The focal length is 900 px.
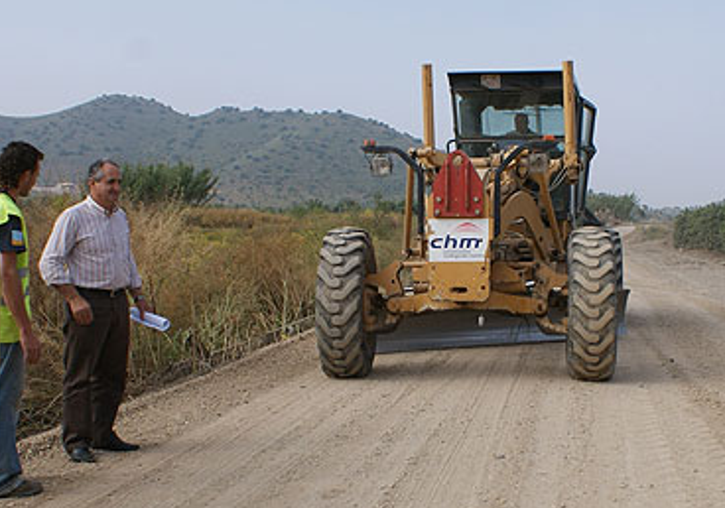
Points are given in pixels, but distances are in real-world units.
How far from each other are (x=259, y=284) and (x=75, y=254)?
21.0ft

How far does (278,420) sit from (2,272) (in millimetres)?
2415

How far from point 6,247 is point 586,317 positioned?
4.60m

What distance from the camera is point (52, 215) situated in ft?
29.1

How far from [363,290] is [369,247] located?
1.88 feet

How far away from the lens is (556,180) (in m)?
9.54

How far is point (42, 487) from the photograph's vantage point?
504 centimetres

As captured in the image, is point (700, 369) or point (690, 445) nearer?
point (690, 445)

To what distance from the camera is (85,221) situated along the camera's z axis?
5.66 m

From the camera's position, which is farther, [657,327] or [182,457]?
[657,327]

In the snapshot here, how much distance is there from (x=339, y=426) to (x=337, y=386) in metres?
1.45

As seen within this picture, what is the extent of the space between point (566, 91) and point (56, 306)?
5.38m

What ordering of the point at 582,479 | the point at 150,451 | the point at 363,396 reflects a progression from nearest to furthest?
the point at 582,479 → the point at 150,451 → the point at 363,396

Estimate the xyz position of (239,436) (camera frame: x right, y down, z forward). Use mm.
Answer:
(-834, 1237, 6134)

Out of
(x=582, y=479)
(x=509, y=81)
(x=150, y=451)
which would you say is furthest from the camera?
(x=509, y=81)

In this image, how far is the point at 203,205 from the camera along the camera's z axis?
14.8 meters

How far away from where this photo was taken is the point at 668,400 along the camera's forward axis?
6911 mm

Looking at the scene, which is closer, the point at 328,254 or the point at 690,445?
the point at 690,445

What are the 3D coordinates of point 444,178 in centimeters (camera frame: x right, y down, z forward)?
(73, -67, 803)

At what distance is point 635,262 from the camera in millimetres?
29829

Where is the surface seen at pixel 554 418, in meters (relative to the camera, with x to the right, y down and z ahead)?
(1.37, 1.17, 6.39)

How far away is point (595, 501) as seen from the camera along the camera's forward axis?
4586mm

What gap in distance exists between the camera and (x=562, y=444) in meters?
5.70
